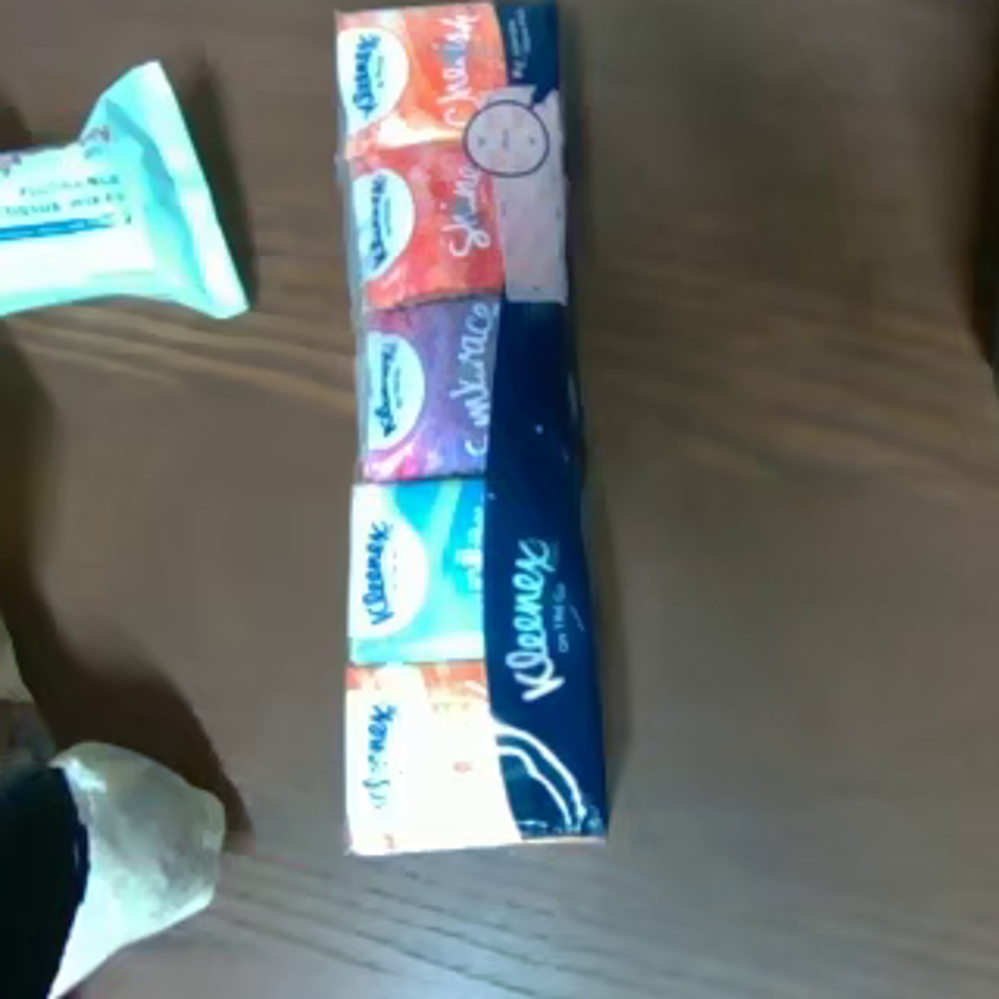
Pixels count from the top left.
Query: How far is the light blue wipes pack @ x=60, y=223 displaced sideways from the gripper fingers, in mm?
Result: left: 165 mm
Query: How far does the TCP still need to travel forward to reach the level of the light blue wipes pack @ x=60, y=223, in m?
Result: 0.265 m
